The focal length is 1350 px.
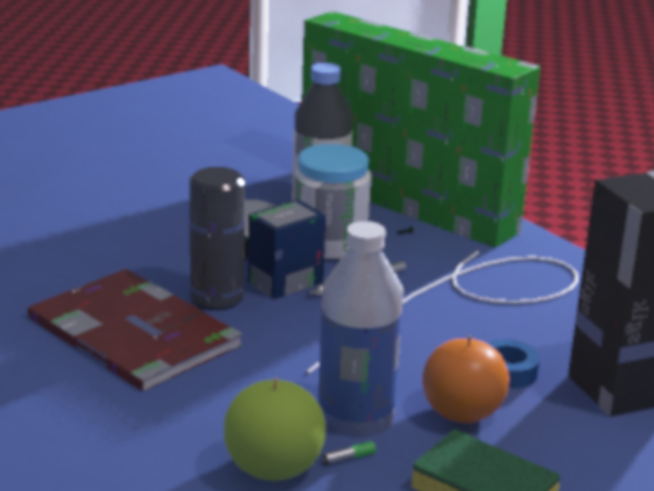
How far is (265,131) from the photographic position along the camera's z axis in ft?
5.73

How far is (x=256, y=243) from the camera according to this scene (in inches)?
52.94

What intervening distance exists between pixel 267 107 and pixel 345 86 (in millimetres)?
313

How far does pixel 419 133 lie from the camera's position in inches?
58.30

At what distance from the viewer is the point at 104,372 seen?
1214 millimetres

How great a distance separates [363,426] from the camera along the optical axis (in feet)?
3.72

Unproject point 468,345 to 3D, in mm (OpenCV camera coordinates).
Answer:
(119, 84, 1146)

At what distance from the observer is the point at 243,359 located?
124.3 centimetres

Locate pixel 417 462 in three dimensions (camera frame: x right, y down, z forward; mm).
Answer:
(71, 171, 1070)

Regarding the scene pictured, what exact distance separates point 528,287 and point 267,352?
300mm

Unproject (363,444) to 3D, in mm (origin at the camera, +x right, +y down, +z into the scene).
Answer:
(30, 164, 1112)

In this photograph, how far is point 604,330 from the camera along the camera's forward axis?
1.17 meters

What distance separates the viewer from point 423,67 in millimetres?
1448

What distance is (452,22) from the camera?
103.34 inches

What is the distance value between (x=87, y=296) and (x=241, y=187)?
188 mm
